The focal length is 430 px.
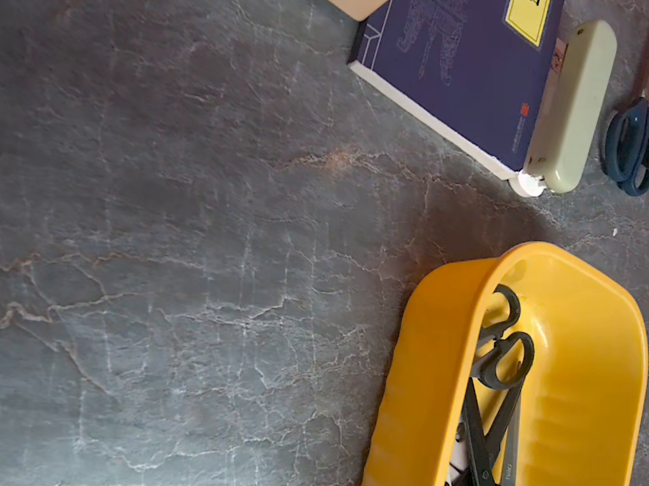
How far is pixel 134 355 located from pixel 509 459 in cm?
24.2

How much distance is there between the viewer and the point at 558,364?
0.293 m

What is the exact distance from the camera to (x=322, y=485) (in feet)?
0.710

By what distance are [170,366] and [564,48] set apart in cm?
32.4

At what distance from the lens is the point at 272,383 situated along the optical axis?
0.206 metres

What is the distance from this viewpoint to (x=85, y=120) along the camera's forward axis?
175 mm

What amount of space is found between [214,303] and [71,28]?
0.371 ft

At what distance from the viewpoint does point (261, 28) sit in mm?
211

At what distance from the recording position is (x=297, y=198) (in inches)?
8.51

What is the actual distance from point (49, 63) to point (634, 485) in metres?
0.524

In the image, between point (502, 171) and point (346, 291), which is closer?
point (346, 291)

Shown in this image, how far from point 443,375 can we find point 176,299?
122 mm

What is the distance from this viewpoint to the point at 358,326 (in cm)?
23.1

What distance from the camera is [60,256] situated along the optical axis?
168 millimetres

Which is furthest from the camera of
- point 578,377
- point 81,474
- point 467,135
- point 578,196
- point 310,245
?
point 578,196

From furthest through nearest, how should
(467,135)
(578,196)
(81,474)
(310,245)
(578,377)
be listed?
(578,196) > (578,377) > (467,135) > (310,245) > (81,474)

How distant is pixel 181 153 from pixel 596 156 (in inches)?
12.75

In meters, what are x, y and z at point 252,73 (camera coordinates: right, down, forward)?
(-0.033, -0.072, 0.208)

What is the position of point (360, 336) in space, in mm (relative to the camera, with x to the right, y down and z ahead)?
(20, 49, 231)

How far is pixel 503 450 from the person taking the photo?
0.906 feet

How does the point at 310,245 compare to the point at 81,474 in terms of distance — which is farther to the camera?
the point at 310,245

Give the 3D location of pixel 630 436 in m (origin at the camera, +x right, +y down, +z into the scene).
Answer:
(0.191, 0.113, 0.248)

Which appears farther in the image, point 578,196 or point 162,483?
point 578,196
